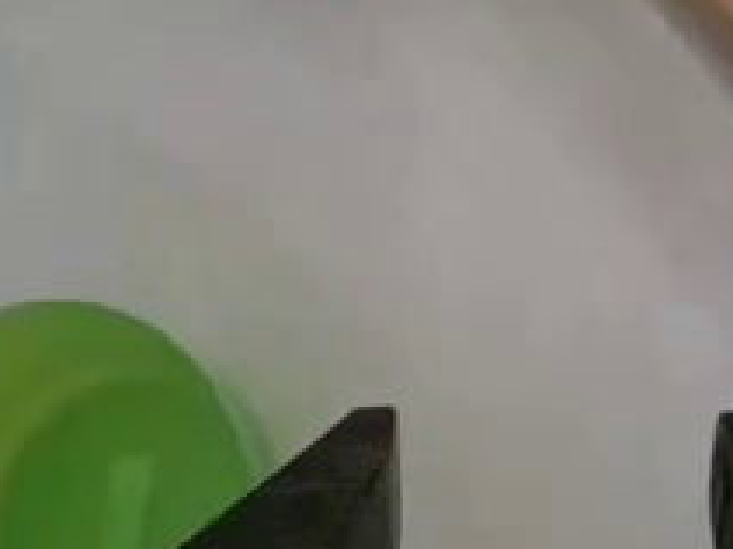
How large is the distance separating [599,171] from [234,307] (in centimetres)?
11.4

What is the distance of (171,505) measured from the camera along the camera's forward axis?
329 millimetres

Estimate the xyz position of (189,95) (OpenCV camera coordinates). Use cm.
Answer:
(-5.5, -5.7, 36.0)

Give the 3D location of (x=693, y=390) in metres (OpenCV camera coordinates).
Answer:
(0.085, 0.030, 0.287)

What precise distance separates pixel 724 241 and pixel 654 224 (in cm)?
1.9

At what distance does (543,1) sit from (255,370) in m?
0.136

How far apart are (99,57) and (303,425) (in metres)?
0.144

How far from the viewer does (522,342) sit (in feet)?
1.003

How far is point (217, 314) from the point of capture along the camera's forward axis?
0.340 m

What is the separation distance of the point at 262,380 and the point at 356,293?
37 mm

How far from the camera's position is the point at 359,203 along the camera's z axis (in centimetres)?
33.2

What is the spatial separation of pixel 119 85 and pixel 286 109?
0.200 feet

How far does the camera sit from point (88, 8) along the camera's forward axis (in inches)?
15.01

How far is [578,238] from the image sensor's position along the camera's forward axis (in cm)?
30.6

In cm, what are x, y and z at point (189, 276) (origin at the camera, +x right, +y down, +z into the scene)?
(-5.3, 0.0, 34.6)

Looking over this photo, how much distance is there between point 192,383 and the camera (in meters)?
0.328

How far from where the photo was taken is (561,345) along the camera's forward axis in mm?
302

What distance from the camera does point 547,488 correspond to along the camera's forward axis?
295mm
